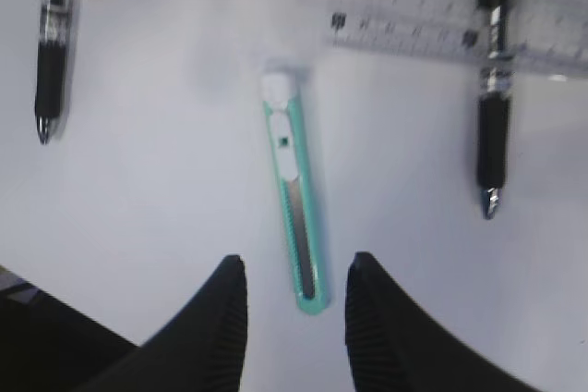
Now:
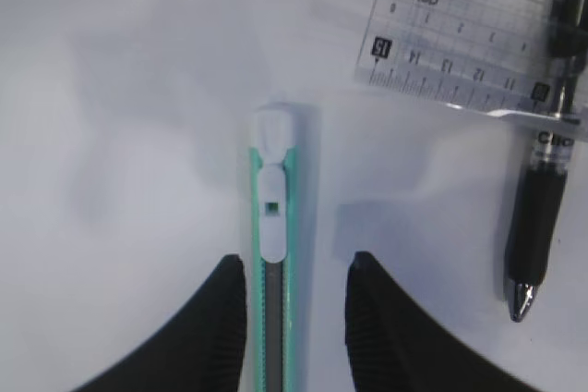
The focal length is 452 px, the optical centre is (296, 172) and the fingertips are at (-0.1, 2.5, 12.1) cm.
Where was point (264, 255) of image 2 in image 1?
[283, 176]
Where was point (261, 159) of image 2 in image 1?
[271, 109]
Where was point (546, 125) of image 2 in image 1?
[484, 62]
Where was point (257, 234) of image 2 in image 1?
[276, 162]
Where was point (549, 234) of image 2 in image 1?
[501, 148]
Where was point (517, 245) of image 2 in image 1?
[477, 159]
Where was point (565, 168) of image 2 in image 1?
[508, 94]
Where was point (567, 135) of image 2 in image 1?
[504, 68]
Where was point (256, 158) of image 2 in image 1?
[267, 108]
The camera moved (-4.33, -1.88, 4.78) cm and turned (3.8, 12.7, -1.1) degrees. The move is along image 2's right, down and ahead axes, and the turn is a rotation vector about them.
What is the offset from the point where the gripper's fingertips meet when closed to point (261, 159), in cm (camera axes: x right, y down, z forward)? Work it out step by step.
Match in image 1: (271, 109)
Lens distortion: small
Without the rotation = (271, 109) rotated by (-3.8, -12.7, 1.1) degrees = (169, 136)
Shift in x = 169 - 261 = -92 px
Pixels from centre = 169 - 296 = -127 px
Depth = (focal length * move right - pixels from centre * move ahead) / shift = (452 * (-4.33) - (-127) * 4.78) / (-92) = (-1957.16 - (-607.06)) / (-92) = -1350.1 / (-92) = 14.7 cm
Right of the camera = (x - centre x) * depth / focal length = (261 - 296) * 14.7 / 452 = -1.1 cm
Down from the camera = (y - centre y) * depth / focal length = (159 - 172) * 14.7 / 452 = -0.4 cm
Offset = (right, down, depth) - fingertips = (-1.1, -0.4, 14.7) - (-0.1, 2.5, 12.1) = (-1.0, -2.9, 2.6) cm
If I closed now, would that point be between the fingertips? no
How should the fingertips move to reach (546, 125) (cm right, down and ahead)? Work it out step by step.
Match in image 1: (484, 62)
Lens distortion: small
Without the rotation = (484, 62) rotated by (-3.8, -12.7, 1.1) degrees = (375, 102)
Shift in x = 375 - 546 = -171 px
Pixels from centre = 375 - 296 = 79 px
Depth = (focal length * move right - pixels from centre * move ahead) / shift = (452 * (-4.33) - 79 * 4.78) / (-171) = (-1957.16 - 377.62) / (-171) = -2334.78 / (-171) = 13.7 cm
Right of the camera = (x - centre x) * depth / focal length = (546 - 296) * 13.7 / 452 = 7.6 cm
Down from the camera = (y - centre y) * depth / focal length = (125 - 172) * 13.7 / 452 = -1.4 cm
Offset = (right, down, depth) - fingertips = (7.6, -1.4, 13.7) - (-0.1, 2.5, 12.1) = (7.7, -3.9, 1.6) cm
If I closed now, would that point be between the fingertips? no
